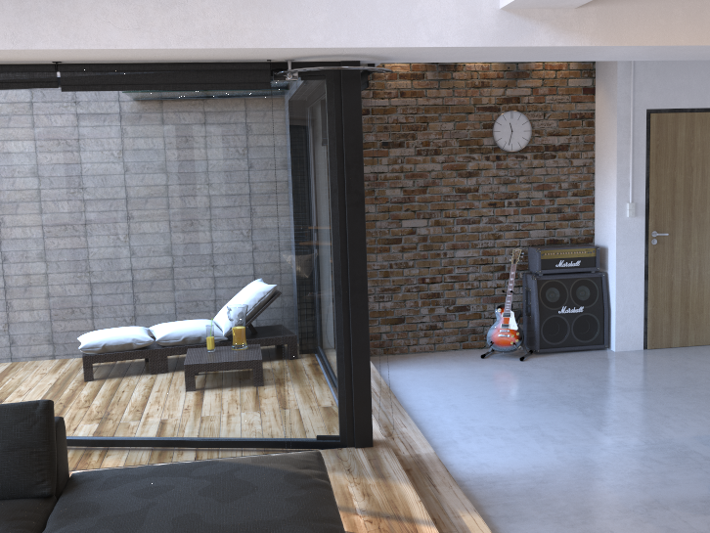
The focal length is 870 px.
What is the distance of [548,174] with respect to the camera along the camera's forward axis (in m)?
7.86

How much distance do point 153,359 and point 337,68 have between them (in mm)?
1908

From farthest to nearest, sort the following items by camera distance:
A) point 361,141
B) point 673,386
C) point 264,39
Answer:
point 673,386 → point 361,141 → point 264,39

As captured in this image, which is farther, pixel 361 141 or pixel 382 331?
pixel 382 331

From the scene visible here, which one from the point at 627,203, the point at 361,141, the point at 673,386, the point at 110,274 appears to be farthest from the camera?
the point at 627,203

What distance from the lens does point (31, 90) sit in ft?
15.7

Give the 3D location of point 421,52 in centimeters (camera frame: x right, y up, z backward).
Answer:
(32, 103, -419)

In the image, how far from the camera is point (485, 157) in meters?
7.77

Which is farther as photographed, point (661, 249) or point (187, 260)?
point (661, 249)

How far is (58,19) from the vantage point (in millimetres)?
3776

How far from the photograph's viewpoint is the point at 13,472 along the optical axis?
317 centimetres

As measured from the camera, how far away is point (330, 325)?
4.68 m

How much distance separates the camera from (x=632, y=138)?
7.43 m

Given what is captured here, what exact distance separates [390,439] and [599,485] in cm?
125

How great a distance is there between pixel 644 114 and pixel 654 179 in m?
0.57

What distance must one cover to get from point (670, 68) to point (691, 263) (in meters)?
1.72

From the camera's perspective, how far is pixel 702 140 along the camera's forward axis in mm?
7531

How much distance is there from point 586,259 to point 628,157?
3.14 ft

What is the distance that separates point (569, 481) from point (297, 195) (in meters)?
2.12

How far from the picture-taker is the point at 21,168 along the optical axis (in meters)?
4.85

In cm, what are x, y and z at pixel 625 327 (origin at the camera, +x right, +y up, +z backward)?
(242, -54, -764)

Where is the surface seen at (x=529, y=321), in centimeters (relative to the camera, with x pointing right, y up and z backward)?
(158, -49, -777)

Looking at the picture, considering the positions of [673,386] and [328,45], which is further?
[673,386]
